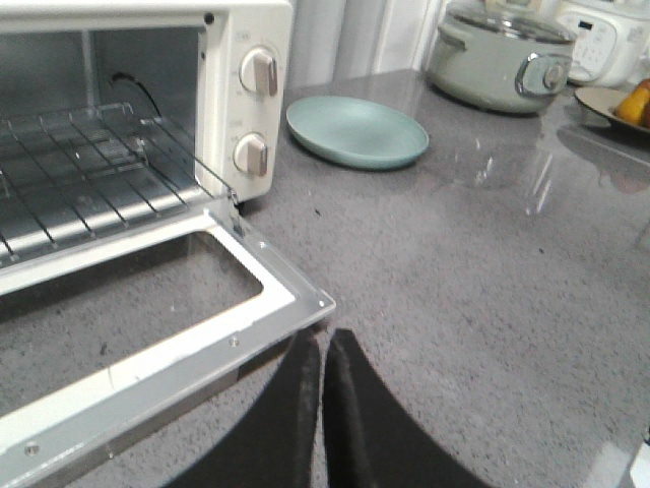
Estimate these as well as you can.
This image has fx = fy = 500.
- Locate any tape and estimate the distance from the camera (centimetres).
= tape not found
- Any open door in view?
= yes
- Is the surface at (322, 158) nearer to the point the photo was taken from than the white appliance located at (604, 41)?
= yes
